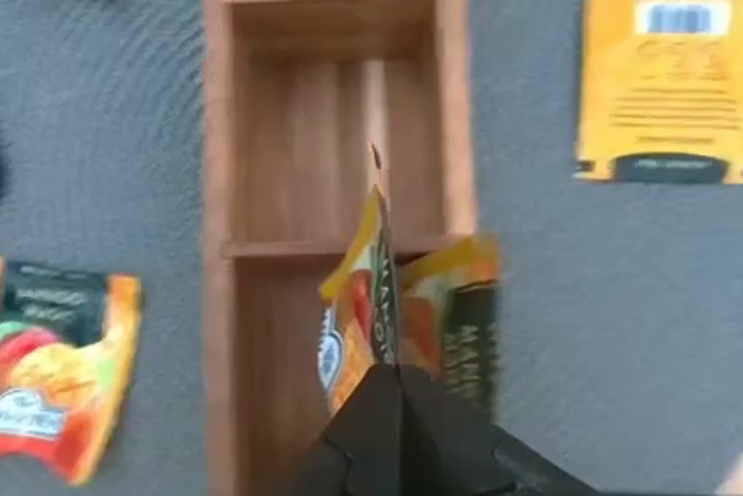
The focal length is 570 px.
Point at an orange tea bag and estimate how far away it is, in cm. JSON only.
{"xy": [46, 330], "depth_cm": 21.0}
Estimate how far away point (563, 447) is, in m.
0.21
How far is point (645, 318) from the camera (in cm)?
21.0
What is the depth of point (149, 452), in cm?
20.9
